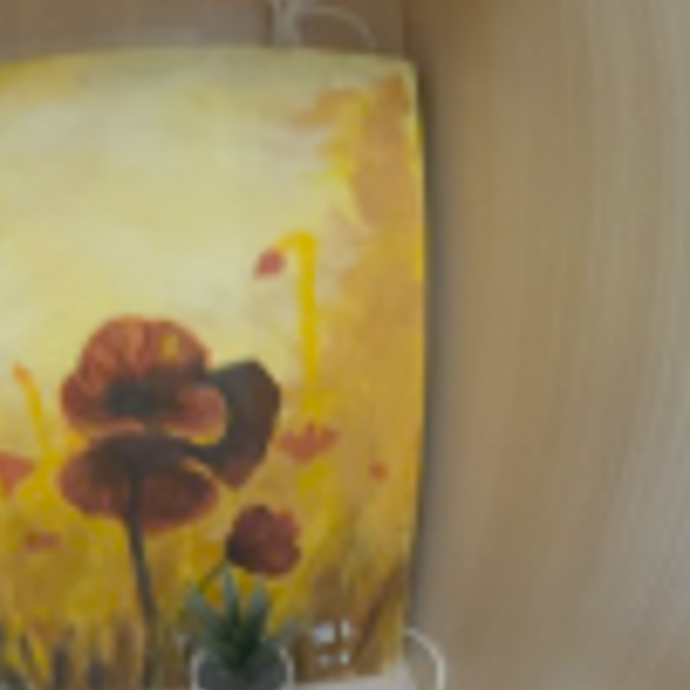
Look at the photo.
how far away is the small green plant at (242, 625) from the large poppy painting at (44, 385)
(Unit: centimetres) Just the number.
17.1
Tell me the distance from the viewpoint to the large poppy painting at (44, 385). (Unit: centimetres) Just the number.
29.0
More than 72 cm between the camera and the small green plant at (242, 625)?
Nope
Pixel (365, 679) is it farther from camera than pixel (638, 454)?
Yep
